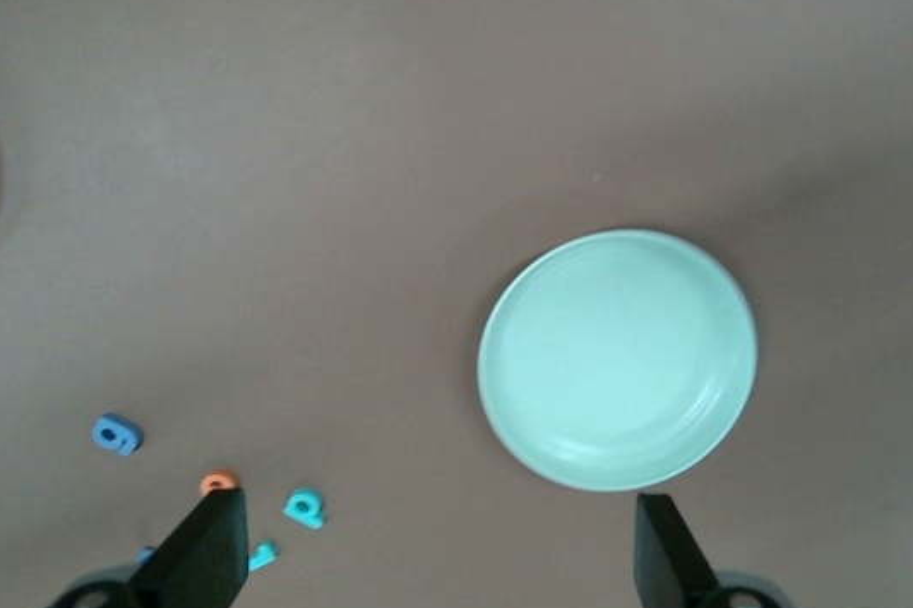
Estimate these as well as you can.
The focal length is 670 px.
Q: you're the gripper. is the round pale mint-green plate at pixel (617,350) less than 20 centimeters from your fingertips? Answer yes or no.
A: No.
